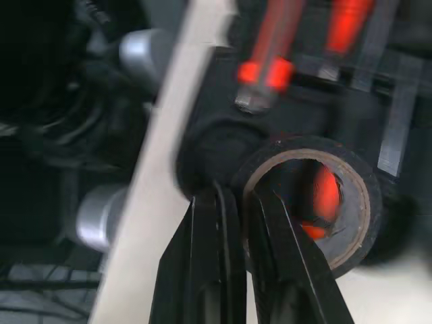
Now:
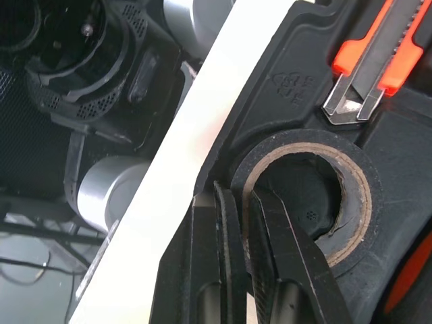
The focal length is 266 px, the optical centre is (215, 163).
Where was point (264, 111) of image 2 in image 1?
[203, 113]
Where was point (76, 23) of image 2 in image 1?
[62, 85]
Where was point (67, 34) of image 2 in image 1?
[56, 94]
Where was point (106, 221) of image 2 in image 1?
[108, 239]
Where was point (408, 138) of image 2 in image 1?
[285, 110]
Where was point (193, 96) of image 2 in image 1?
[159, 117]
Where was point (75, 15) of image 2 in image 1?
[60, 80]
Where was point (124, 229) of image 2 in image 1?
[127, 215]
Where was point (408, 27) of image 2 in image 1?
[273, 52]
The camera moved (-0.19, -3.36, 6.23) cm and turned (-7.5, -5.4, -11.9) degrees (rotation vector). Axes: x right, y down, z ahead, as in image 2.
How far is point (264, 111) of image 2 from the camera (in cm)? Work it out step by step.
Match in image 1: (203, 113)
Lens distortion: small
Without the rotation = (203, 113) rotated by (7.5, 5.4, 11.9) degrees = (243, 77)
Disparity in y = 77 - 111 = -34 px
Pixels from centre = 77 - 163 = -86 px
Depth = (focal length * move down - pixels from centre * move ahead) / disparity = (266 * (-3.36) - (-86) * 6.23) / (-34) = (-893.76 - (-535.78)) / (-34) = -357.98 / (-34) = 10.5 cm
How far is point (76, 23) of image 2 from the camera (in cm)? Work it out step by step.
Match in image 1: (62, 85)
Lens distortion: small
Without the rotation = (62, 85) rotated by (7.5, 5.4, 11.9) degrees = (109, 22)
Disparity in x = 109 - 76 = 33 px
Pixels from centre = 109 - 215 = -106 px
Depth = (focal length * move right - pixels from centre * move ahead) / disparity = (266 * (-0.19) - (-106) * 6.23) / 33 = (-50.54 - (-660.38)) / 33 = 609.84 / 33 = 18.5 cm
